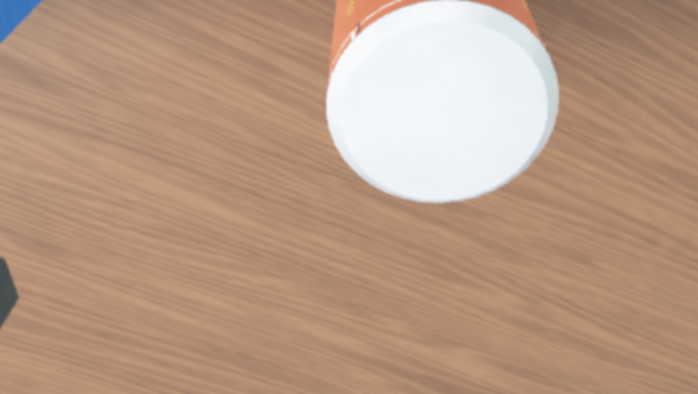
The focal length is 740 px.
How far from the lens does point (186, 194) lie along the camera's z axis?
37.7cm

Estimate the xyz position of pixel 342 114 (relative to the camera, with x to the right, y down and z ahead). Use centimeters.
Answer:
(-0.2, -2.3, 20.6)

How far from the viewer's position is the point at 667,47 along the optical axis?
32.1cm

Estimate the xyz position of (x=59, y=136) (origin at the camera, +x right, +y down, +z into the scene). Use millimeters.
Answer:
(-136, -29, 359)

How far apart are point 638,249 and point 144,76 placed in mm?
267

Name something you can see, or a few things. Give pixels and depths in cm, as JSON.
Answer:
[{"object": "can", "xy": [434, 54], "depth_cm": 19.5}]

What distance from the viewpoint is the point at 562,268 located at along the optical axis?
1.317 feet

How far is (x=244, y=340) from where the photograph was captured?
1.443 feet

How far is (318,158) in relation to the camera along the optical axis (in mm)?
362

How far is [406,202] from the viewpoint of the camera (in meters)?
0.377

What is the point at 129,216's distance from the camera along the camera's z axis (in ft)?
1.268

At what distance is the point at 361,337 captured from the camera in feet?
1.433
